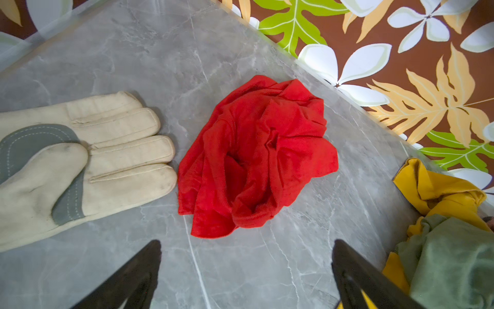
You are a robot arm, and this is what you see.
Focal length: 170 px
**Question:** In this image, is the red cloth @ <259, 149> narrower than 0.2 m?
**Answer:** Yes.

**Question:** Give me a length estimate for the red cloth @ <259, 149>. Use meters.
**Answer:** 0.28 m.

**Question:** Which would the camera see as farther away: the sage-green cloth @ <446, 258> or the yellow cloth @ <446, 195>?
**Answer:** The yellow cloth.

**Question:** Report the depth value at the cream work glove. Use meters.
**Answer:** 0.21 m.

